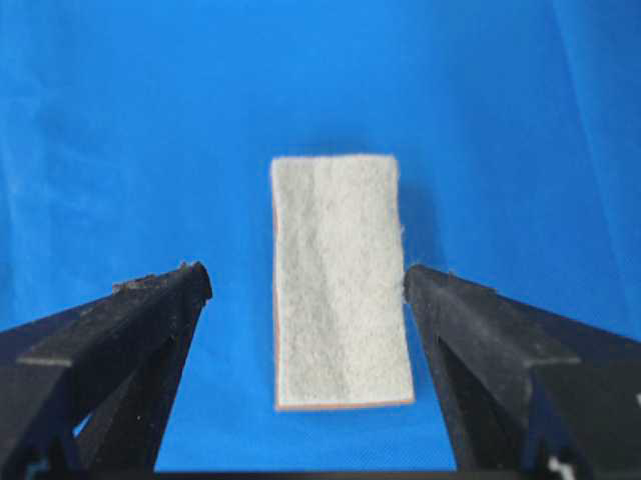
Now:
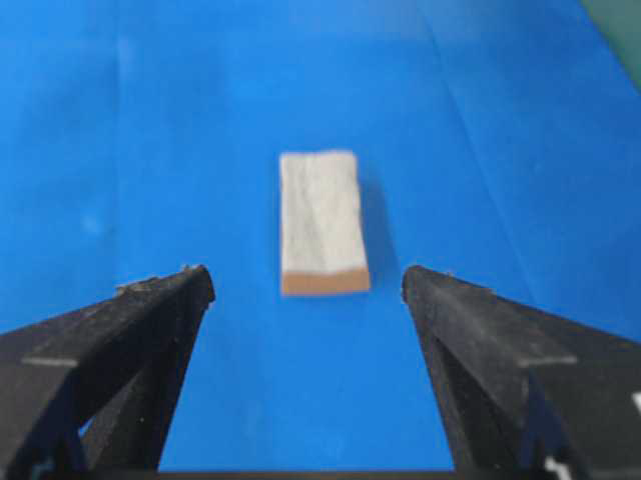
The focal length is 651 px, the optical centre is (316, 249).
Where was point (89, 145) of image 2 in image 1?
out of view
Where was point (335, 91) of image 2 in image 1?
[359, 15]
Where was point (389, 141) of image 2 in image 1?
[445, 121]
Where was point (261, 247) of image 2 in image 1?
[247, 326]
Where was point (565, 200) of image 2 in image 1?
out of view
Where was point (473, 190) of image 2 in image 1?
[574, 221]
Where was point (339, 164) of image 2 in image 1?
[369, 190]
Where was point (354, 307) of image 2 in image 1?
[387, 439]
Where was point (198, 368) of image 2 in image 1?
out of view
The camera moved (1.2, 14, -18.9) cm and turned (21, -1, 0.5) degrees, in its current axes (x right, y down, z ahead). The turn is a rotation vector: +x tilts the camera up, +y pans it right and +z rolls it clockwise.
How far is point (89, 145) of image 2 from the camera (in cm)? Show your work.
Same point in image 1: out of view, so can't triangulate
Estimated depth ≈ 51.4 cm
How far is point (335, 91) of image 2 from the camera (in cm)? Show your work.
Same point in image 1: (359, 15)
Lens distortion: small
Without the rotation = (359, 15) rotated by (-21, 1, -0.5) degrees = (367, 262)
Shift in y = 262 − 91 = 171 px
Pixels from centre = 262 − 249 = 13 px
Depth = (focal length × move down − pixels from centre × move ahead) ÷ shift = (651 × 14 − 13 × (-18.9)) ÷ 171 = (9114 − (-245.7)) ÷ 171 = 9359.7 ÷ 171 = 54.7 cm
